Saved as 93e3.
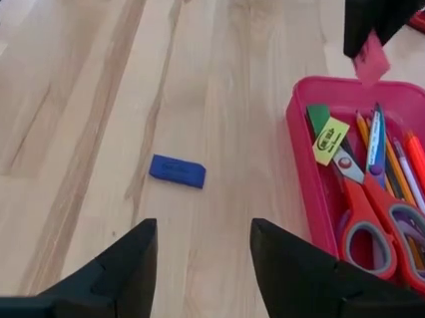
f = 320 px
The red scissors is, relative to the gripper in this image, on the right.
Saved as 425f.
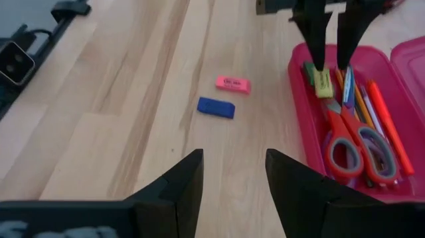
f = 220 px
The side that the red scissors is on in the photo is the right.
